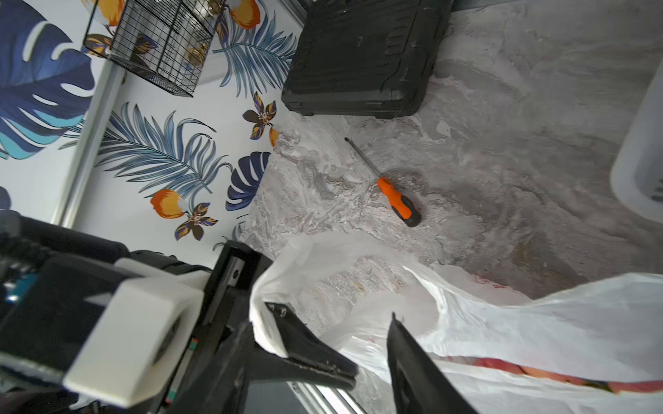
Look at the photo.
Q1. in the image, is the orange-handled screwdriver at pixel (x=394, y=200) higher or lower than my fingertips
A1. higher

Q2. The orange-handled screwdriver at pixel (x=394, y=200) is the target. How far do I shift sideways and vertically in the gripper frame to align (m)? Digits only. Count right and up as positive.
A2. 0.128, -0.095

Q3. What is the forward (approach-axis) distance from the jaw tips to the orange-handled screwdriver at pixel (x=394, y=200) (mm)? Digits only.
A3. 314

